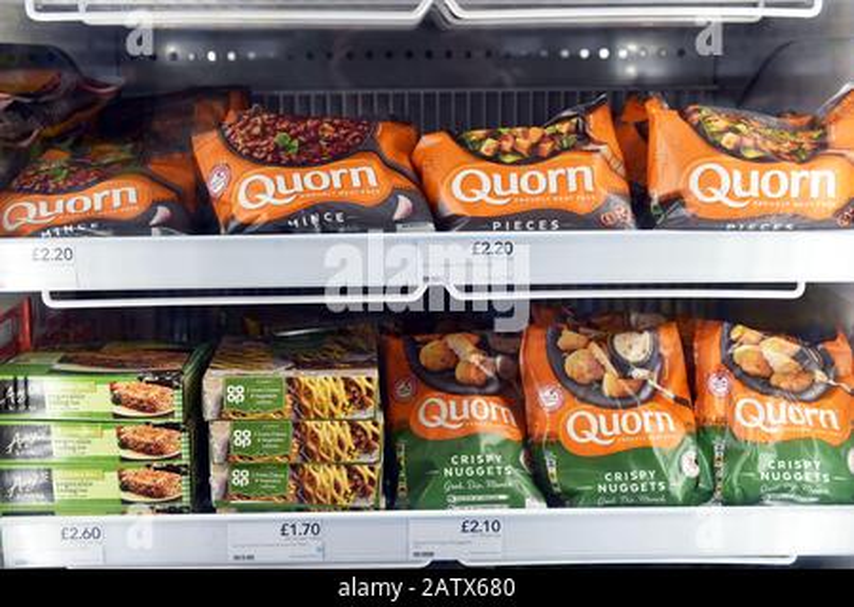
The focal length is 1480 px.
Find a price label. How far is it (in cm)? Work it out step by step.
Location: (276, 541)
Edge pixels: (228, 543), (325, 541)
Size in the image = √((325 - 228)² + (543 - 541)²) = 97 px
Physical size ≈ 7.9 cm
Depth = focal length · physical size / size in the image = 1480 · 7.9 / 97 = 120.5 cm
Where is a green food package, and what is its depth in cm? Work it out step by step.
Location: (612, 416)
Edge pixels: (549, 325), (674, 505)
Size in the image = √((674 - 549)² + (505 - 325)²) = 219 px
Physical size ≈ 18.8 cm
Depth = focal length · physical size / size in the image = 1480 · 18.8 / 219 = 127.1 cm
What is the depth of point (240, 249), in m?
1.154
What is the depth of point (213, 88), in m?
1.334
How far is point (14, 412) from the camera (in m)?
1.212
